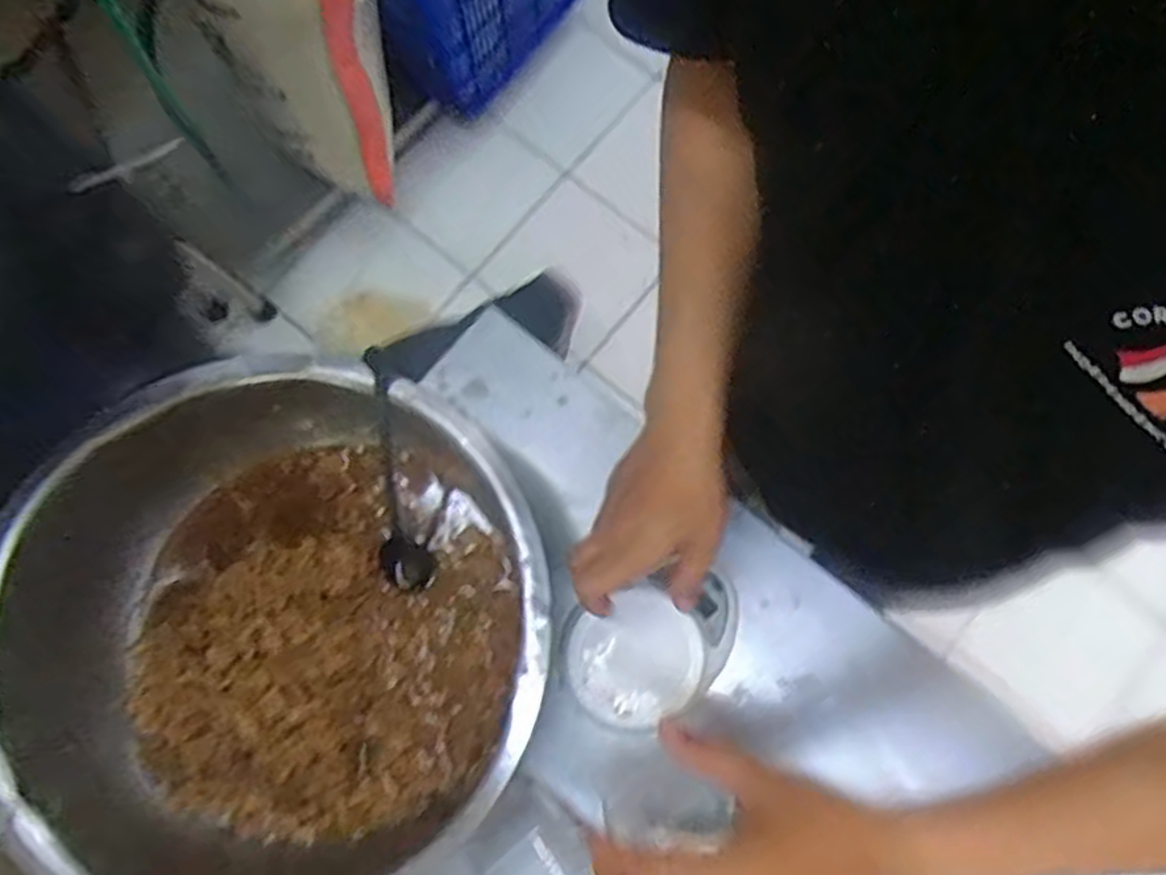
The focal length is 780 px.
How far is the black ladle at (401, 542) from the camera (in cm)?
60.7
